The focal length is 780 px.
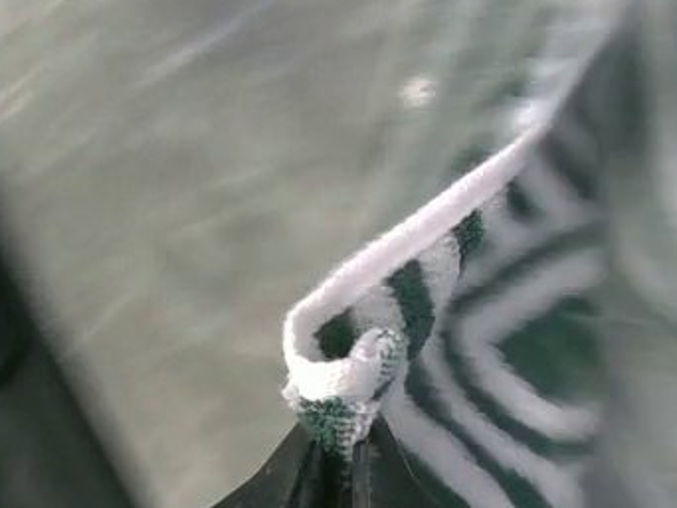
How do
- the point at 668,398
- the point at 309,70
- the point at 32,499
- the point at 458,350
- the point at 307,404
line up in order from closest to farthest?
1. the point at 307,404
2. the point at 668,398
3. the point at 458,350
4. the point at 309,70
5. the point at 32,499

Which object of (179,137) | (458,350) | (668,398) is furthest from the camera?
(179,137)

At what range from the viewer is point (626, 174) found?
213mm

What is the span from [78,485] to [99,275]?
9.6 centimetres

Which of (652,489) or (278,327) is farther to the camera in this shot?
(278,327)

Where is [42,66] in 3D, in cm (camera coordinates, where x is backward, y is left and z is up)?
(-36.2, 13.2, 8.3)

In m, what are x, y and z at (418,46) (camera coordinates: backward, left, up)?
(-0.251, -0.025, 0.065)

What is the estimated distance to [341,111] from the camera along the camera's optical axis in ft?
0.880

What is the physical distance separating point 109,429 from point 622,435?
221 mm

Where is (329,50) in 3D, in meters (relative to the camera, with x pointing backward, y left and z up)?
(-0.271, 0.003, 0.068)

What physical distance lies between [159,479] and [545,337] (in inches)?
7.12

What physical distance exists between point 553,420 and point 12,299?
10.45 inches

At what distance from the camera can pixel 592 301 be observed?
218 millimetres

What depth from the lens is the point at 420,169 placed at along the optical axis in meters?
0.250

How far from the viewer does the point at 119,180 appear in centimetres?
33.3

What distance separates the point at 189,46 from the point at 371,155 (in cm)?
9.5

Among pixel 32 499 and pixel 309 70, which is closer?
pixel 309 70

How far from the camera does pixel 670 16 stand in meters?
0.207

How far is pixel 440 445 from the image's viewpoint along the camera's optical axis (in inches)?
9.12

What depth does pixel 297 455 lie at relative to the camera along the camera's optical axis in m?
0.116

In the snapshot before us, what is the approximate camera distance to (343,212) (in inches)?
10.54

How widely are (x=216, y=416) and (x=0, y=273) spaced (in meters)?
0.147
